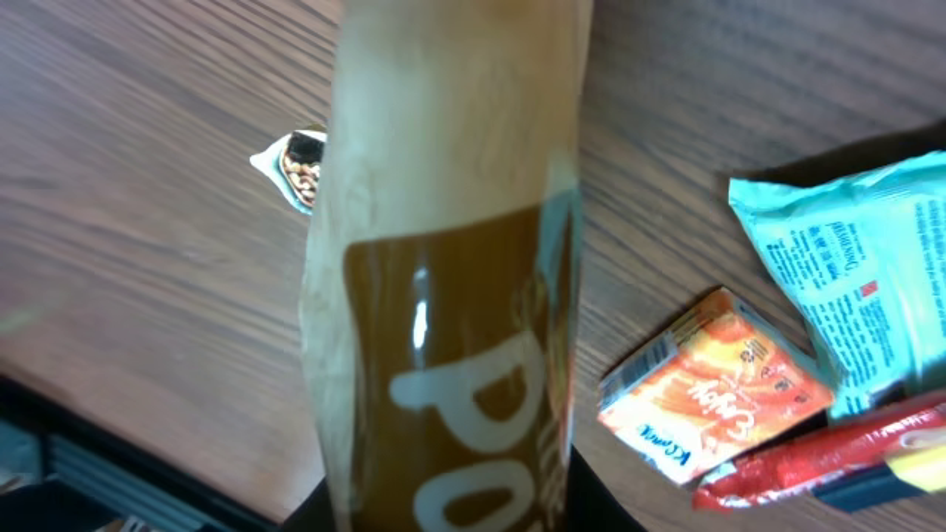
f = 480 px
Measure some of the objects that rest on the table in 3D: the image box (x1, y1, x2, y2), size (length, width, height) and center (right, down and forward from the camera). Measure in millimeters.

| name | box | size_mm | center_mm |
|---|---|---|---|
| orange small box | [599, 288, 834, 485] | [75, 59, 24] | [96, 50, 200] |

